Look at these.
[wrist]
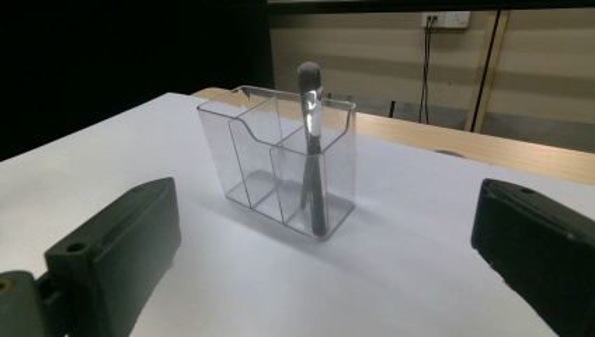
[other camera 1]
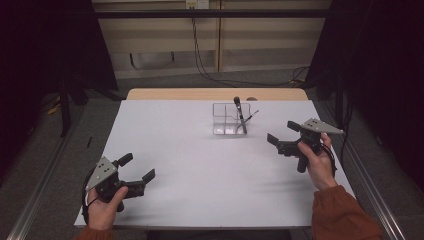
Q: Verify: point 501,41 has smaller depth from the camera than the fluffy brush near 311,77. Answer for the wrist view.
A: no
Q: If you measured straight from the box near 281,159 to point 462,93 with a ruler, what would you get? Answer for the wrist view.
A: about 52.5 in
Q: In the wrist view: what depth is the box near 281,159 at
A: about 8.9 in
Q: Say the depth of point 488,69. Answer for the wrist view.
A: about 47.4 in
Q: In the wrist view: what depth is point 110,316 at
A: about 2.3 in
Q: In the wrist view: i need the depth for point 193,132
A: about 18.1 in
